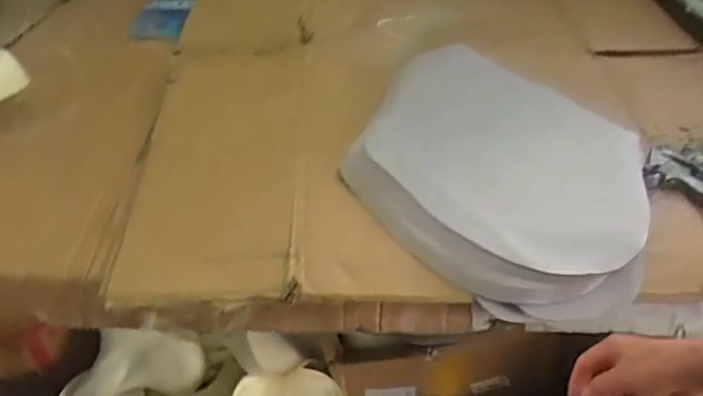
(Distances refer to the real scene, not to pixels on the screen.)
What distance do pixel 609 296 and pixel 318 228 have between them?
36.1cm

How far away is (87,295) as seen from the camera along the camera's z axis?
30.54 inches

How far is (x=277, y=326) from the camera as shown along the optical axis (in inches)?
30.20

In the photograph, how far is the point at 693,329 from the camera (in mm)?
788

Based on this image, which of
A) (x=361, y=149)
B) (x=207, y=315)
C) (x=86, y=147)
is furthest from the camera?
(x=86, y=147)

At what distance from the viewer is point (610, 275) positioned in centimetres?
74.0

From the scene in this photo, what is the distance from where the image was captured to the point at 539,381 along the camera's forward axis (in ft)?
3.716

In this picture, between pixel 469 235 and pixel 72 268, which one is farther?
pixel 72 268

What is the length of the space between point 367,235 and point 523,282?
19.8cm

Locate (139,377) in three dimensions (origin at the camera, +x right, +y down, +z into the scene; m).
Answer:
(-0.409, 0.345, 1.218)

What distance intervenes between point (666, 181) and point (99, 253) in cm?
81.5

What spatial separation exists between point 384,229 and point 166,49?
619 mm

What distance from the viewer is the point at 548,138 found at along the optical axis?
1002 mm

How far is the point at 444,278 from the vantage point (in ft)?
2.479

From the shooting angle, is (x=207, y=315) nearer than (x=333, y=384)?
Yes

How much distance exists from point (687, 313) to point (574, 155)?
11.52 inches

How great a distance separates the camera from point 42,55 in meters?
1.215

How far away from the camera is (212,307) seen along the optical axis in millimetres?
726

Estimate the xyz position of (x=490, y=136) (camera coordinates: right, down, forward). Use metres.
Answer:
(0.237, -0.105, 1.074)

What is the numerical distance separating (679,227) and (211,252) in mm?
784

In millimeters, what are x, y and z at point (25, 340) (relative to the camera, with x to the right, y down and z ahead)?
(-599, 261, 1161)

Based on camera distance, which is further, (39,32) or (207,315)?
(39,32)

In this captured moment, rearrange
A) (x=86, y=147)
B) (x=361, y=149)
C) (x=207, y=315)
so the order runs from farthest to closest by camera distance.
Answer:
(x=86, y=147) > (x=361, y=149) > (x=207, y=315)
